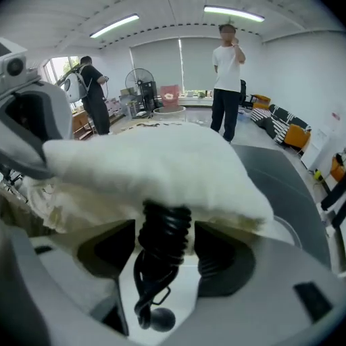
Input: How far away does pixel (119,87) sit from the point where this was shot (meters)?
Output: Close to 2.936 m.
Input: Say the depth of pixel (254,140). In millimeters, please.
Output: Pixel (254,140) sits about 1706 mm away.
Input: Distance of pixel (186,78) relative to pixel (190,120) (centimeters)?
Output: The distance is about 185.9 cm.
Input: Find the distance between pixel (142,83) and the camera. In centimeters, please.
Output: 228.3 cm from the camera.
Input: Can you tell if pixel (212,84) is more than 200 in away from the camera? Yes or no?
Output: no
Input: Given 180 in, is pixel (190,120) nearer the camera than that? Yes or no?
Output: yes
